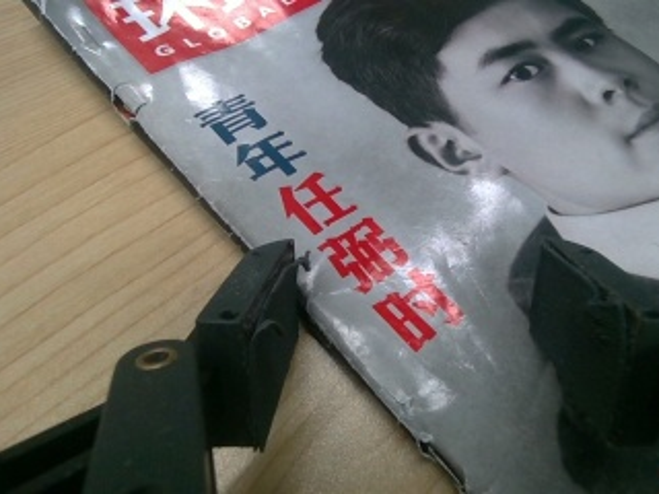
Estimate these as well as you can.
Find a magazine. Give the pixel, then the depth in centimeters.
x=427, y=173, 13 centimeters

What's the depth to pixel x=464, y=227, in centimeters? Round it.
About 12 centimeters

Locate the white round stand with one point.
I can't see the white round stand here.

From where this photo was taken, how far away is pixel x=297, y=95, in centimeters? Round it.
About 14 centimeters

